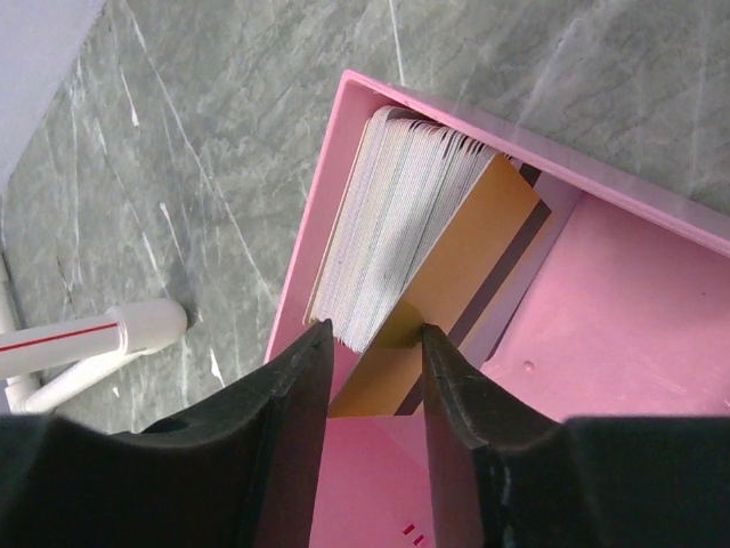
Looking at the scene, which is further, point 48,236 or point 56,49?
point 48,236

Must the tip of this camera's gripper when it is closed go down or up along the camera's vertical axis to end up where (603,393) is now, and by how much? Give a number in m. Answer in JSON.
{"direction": "down", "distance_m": 0.027}

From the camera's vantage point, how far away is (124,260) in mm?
419

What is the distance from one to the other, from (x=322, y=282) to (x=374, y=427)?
0.101 meters

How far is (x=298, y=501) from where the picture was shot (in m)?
0.092

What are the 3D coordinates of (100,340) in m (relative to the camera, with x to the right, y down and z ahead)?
(-0.164, 0.042, 0.317)

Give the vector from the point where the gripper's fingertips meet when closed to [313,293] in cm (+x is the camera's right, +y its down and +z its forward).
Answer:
(-2.2, -1.1, 3.5)

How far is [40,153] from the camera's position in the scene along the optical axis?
503 mm

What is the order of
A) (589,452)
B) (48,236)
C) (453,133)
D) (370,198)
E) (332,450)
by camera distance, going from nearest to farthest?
(589,452)
(453,133)
(370,198)
(332,450)
(48,236)

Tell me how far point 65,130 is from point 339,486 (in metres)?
0.417

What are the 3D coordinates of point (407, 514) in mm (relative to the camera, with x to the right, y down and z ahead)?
(20, 109, 225)

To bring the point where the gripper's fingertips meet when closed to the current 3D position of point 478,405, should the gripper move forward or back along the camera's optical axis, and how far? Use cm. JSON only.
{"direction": "back", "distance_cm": 6.6}

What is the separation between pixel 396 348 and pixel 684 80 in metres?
0.126

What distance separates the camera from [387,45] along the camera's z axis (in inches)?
8.76

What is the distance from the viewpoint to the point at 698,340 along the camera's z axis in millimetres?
157

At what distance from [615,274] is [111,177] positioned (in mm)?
390

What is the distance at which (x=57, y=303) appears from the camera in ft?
1.750

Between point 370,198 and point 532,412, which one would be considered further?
point 370,198

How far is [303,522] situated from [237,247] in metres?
0.239

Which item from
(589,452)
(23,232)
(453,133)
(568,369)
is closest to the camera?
(589,452)

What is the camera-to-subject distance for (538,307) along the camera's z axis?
7.53 inches

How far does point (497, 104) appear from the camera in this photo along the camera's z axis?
0.633ft

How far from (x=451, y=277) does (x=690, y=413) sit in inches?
3.95

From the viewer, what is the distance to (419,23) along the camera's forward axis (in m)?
0.210

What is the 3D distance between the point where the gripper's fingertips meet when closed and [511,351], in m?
0.079

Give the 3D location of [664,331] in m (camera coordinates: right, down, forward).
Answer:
(0.103, 0.020, 0.164)

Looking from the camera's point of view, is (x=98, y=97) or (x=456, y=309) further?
(x=98, y=97)
